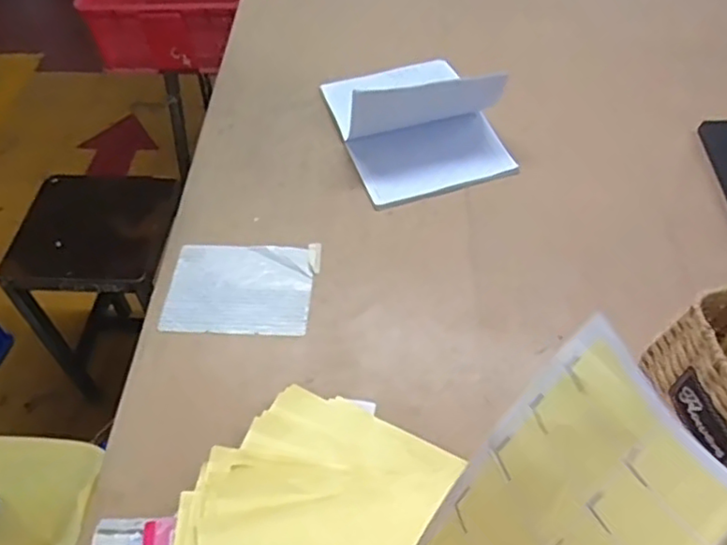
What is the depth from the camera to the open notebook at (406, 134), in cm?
111.7
